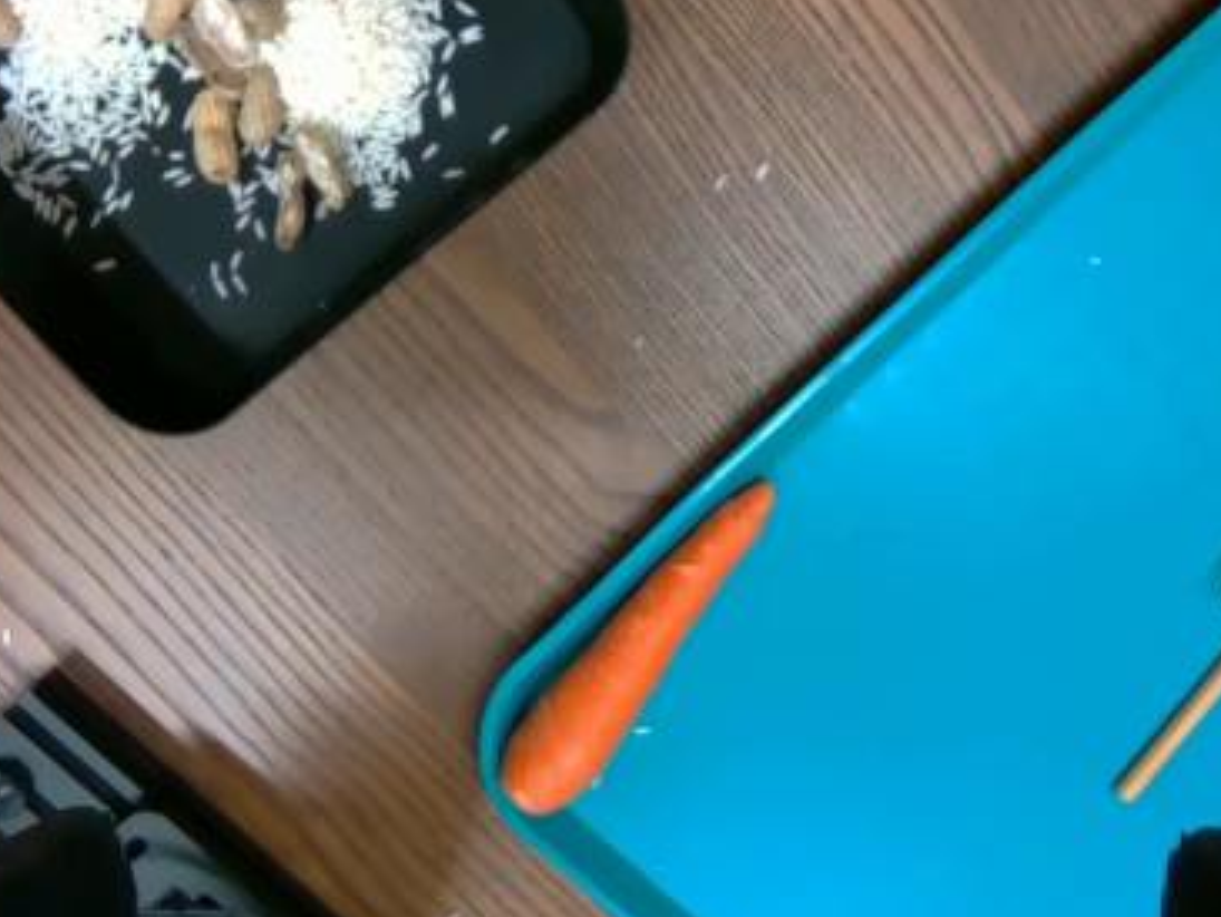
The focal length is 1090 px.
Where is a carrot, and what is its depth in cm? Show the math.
Position in the image: (583, 717)
Opposite edges: (520, 803), (760, 482)
Size in the image = sqrt((760 - 520)^2 + (803 - 482)^2) = 401 px
Actual size: about 13.4 cm
Distance = focal length * actual size / size in the image = 1090 * 13.4 / 401 = 36.4 cm
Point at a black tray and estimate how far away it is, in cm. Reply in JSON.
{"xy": [172, 346], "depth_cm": 34.2}
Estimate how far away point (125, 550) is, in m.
0.359
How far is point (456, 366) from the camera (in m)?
0.351
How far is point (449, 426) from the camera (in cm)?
35.6
